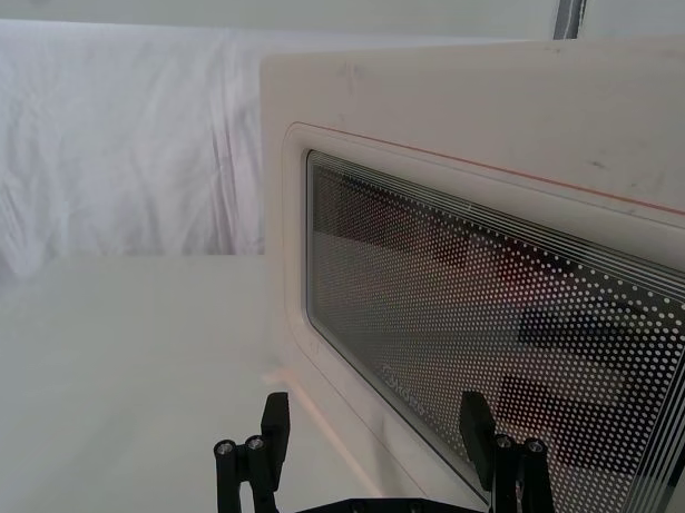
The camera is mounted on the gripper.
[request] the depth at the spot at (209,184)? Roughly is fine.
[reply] 67 centimeters
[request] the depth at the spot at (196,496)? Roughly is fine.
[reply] 28 centimeters
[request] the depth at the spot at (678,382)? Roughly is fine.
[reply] 14 centimeters
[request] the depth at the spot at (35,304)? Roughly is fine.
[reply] 49 centimeters
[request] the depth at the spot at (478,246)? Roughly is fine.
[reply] 18 centimeters
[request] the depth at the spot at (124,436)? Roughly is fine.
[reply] 32 centimeters
